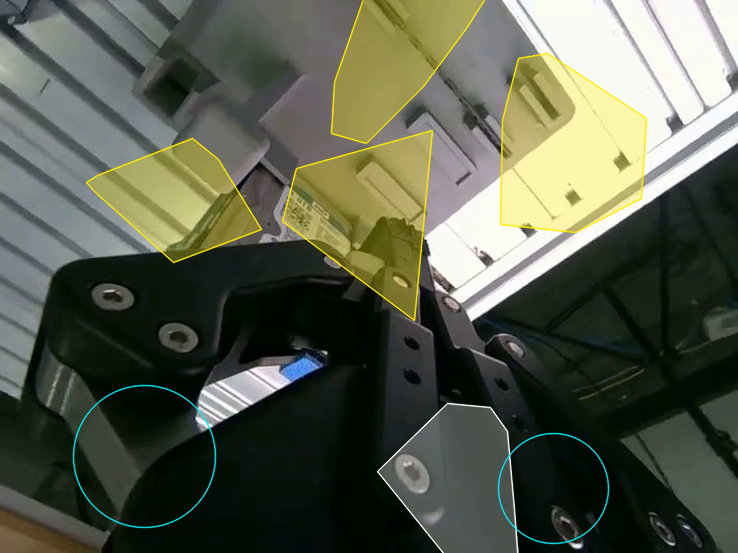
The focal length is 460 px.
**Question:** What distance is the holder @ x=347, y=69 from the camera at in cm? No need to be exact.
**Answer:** roughly 29 cm

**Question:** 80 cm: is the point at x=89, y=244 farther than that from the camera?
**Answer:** no

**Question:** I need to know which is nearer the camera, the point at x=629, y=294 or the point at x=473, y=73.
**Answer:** the point at x=473, y=73

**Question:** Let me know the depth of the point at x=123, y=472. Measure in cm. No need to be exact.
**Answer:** roughly 6 cm

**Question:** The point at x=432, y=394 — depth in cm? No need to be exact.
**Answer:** roughly 8 cm

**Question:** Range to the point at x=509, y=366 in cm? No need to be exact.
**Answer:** roughly 11 cm

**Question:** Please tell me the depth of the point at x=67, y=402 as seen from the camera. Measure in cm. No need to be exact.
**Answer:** roughly 7 cm

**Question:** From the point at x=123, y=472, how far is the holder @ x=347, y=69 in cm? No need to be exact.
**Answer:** roughly 28 cm

